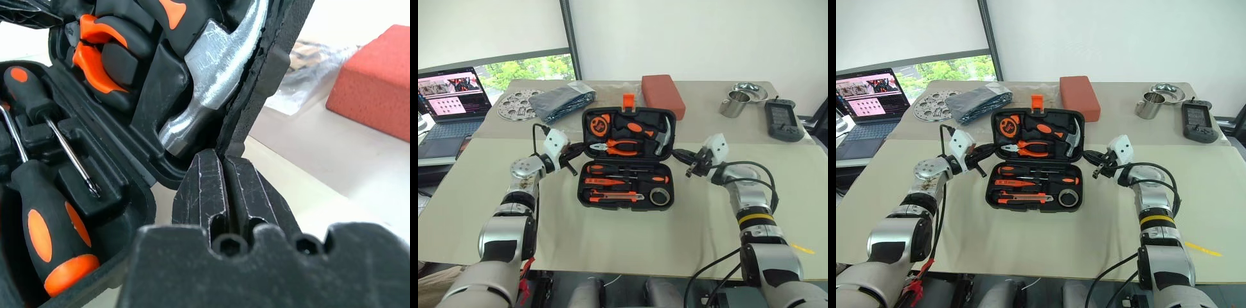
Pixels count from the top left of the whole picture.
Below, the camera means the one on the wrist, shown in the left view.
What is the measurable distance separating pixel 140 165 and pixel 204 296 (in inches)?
4.42

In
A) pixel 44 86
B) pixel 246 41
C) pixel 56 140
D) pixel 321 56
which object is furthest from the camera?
pixel 321 56

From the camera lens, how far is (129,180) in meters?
0.142

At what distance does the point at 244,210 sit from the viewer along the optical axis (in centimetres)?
6.5

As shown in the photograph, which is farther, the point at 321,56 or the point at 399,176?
the point at 321,56

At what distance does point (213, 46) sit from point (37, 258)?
114mm

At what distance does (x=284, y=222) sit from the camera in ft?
0.203

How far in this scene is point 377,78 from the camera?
22.8cm

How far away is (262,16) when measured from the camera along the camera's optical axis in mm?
86

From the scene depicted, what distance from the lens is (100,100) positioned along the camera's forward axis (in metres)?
0.180

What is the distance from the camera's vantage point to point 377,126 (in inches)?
9.47

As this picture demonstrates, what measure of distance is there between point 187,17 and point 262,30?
4.1 cm

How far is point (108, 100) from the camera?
0.173 metres

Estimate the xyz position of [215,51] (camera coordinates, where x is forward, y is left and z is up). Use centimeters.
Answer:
(10.0, -0.6, 3.9)

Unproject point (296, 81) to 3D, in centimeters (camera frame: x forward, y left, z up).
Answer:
(30.1, -11.2, 8.2)

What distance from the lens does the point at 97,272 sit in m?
0.101

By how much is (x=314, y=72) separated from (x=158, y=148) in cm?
25.4

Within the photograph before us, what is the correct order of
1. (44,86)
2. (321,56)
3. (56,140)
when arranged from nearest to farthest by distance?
1. (56,140)
2. (44,86)
3. (321,56)

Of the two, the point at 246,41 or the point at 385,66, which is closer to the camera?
the point at 246,41

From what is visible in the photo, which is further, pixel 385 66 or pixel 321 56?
pixel 321 56

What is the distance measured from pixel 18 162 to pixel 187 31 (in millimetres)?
130

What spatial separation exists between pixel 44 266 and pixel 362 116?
0.275 m

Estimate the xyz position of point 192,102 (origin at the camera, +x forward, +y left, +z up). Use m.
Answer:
(0.111, 0.004, 0.021)
